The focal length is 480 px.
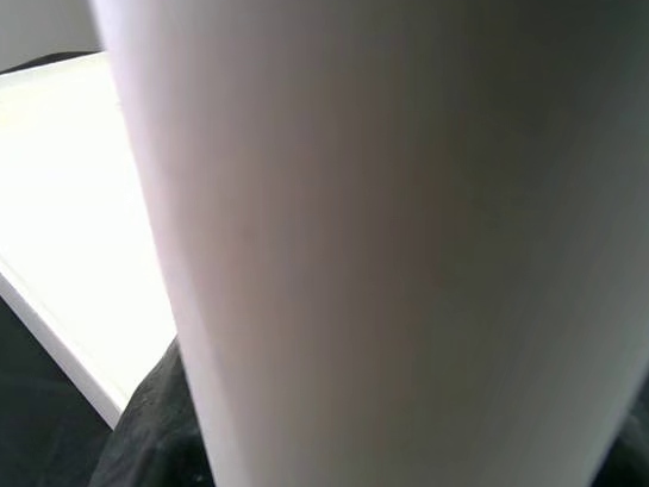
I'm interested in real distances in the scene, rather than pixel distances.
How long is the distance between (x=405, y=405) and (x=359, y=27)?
40mm

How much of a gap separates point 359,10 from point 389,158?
0.013 metres

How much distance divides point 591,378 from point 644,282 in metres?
0.013

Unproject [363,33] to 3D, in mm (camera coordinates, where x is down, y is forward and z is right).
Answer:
(-18, 41, 3)

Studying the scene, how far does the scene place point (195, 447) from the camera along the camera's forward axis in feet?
0.202

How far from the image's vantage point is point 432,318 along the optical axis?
5.0 cm

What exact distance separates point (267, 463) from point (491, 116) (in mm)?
50

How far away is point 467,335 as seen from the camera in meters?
0.051

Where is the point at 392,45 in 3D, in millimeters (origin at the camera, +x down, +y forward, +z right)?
(-17, 41, 6)

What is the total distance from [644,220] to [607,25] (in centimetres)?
2.2

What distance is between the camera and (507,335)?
0.052 metres

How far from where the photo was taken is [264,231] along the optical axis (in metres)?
0.050

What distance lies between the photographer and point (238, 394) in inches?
2.37

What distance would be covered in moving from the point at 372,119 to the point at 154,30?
0.95 inches

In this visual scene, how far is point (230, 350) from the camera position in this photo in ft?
0.192

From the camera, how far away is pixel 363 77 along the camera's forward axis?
0.042m

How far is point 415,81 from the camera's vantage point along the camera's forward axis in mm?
42

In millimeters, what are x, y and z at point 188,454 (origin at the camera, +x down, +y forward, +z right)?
(27, 61, -17)
